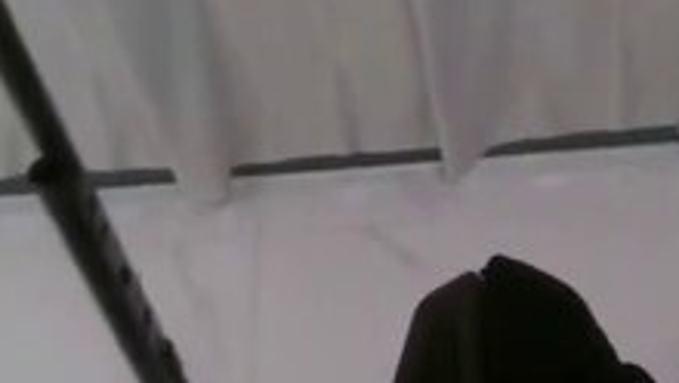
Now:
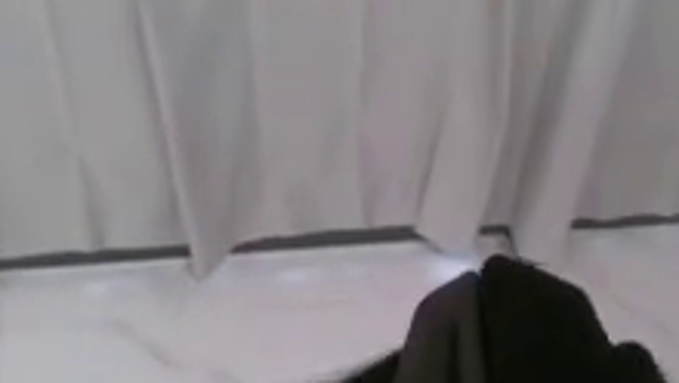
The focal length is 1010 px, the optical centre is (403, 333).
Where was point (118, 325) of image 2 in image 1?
[370, 231]
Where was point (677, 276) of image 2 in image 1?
out of view
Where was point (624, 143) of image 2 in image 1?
out of view
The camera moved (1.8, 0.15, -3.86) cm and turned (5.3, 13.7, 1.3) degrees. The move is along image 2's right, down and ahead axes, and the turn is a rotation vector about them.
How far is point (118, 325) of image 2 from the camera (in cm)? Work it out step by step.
In image 1: (370, 231)
Lens distortion: small
Without the rotation = (370, 231) rotated by (-5.3, -13.7, -1.3) degrees = (121, 327)
Disparity in x = 121 − 118 = 3 px, too small to triangulate
Depth ≈ 152.9 cm
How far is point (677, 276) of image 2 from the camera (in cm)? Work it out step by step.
In image 1: out of view, so can't triangulate
Depth ≈ 174.8 cm
